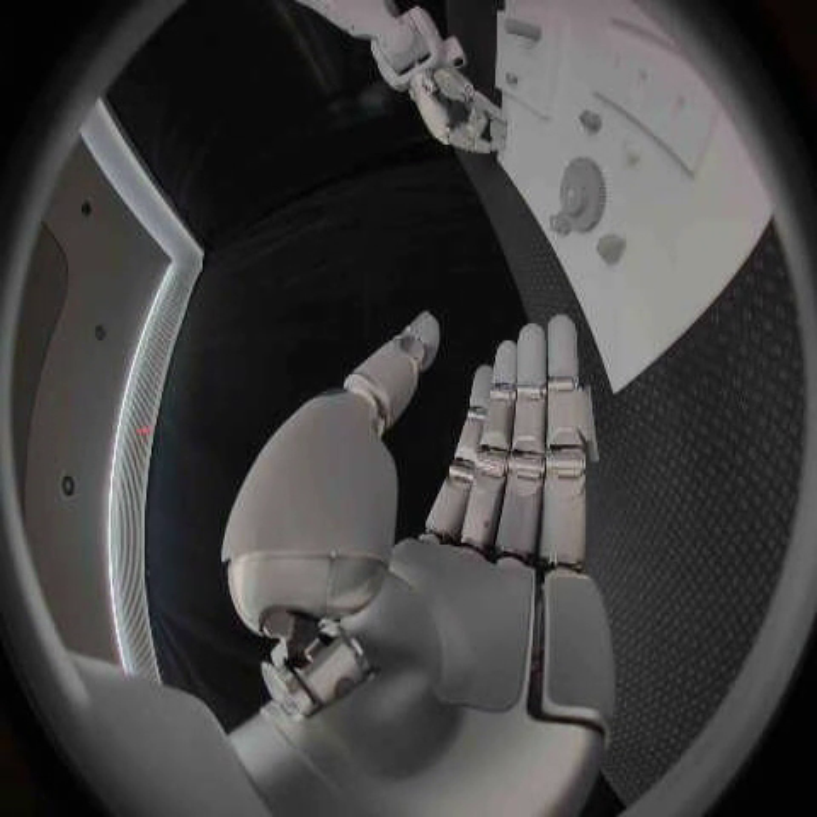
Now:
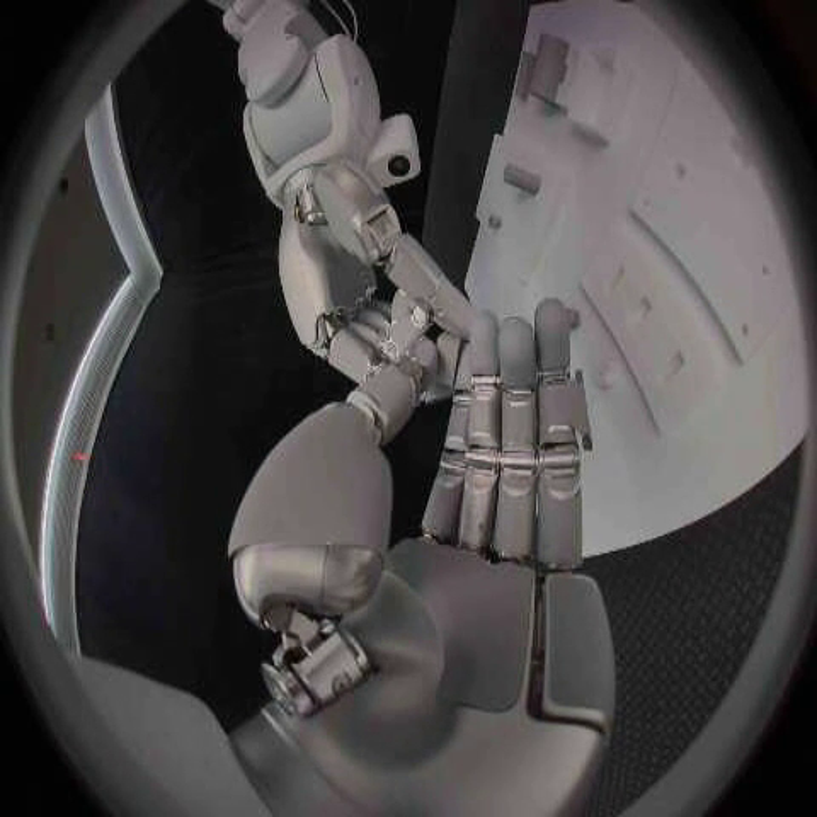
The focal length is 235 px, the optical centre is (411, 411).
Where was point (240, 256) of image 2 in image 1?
[280, 213]
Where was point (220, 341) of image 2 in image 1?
[272, 288]
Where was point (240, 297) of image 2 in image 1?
[286, 246]
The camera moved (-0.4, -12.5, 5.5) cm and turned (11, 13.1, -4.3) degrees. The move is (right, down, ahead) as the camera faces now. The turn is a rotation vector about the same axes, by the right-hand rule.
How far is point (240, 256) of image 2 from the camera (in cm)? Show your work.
Same point in image 1: (280, 213)
Lens distortion: too large to triangulate
Depth by eye ≈ 113.5 cm
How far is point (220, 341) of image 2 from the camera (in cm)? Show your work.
Same point in image 1: (272, 288)
Lens distortion: too large to triangulate
Depth by eye ≈ 93.1 cm
